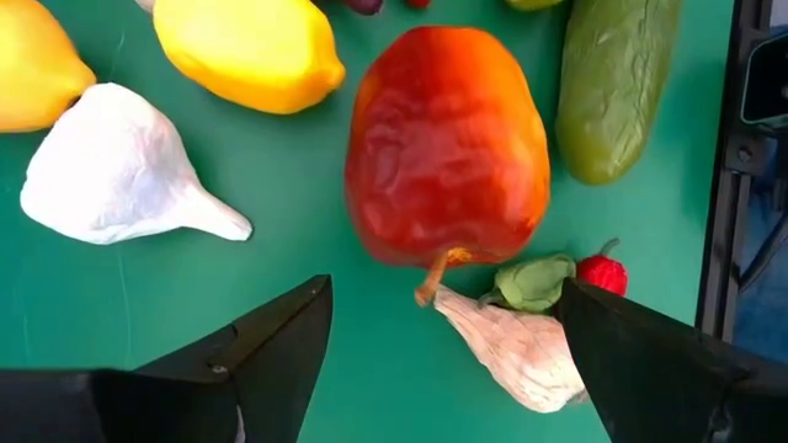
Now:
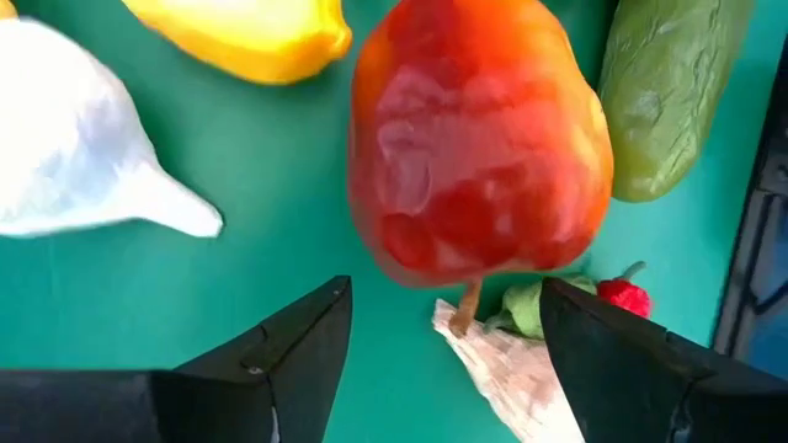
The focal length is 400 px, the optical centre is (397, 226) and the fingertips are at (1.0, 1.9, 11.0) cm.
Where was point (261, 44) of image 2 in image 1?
[275, 83]
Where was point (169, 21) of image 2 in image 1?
[205, 73]
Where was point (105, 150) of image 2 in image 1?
[162, 172]
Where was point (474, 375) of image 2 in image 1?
[473, 346]
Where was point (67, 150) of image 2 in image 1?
[137, 172]
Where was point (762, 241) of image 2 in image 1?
[737, 217]
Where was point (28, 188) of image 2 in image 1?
[112, 202]
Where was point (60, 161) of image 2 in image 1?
[133, 181]
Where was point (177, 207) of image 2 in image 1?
[214, 217]
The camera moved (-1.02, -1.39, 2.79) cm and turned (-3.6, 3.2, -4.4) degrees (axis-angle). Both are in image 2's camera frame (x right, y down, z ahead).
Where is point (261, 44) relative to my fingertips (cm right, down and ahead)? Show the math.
Same point in image 1: (275, 83)
Lens distortion: small
Without the rotation = (275, 83) rotated by (3.6, -3.2, 4.4) degrees = (260, 41)
Parallax in y = 41 - 44 = -3 px, too small to triangulate
Depth by eye ≈ 10.5 cm
Right of the camera = (x - centre x) × depth / focal length = (261 - 397) × 10.5 / 400 = -3.6 cm
Down from the camera = (y - centre y) × depth / focal length = (44 - 226) × 10.5 / 400 = -4.8 cm
Offset = (right, down, depth) - fingertips = (-3.6, -4.8, 10.5) - (1.0, 1.9, 11.0) = (-4.6, -6.7, -0.5) cm
Would the fingertips close on that exact spot? no
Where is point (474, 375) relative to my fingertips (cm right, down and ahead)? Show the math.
Same point in image 1: (473, 346)
Lens distortion: small
Without the rotation = (473, 346) rotated by (3.6, -3.2, 4.4) degrees = (441, 323)
Parallax in y = 323 - 375 = -52 px
Pixels from centre = 323 - 226 = 97 px
Depth = (focal length × move down - pixels from centre × move ahead) / parallax = (400 × (-1.39) - 97 × 2.79) / (-52) = (-556 - 270.63) / (-52) = -826.63 / (-52) = 15.9 cm
Right of the camera = (x - centre x) × depth / focal length = (474 - 397) × 15.9 / 400 = 3.1 cm
Down from the camera = (y - centre y) × depth / focal length = (375 - 226) × 15.9 / 400 = 5.9 cm
Offset = (right, down, depth) - fingertips = (3.1, 5.9, 15.9) - (1.0, 1.9, 11.0) = (2.1, 4.0, 4.9) cm
Would the fingertips close on that exact spot? no
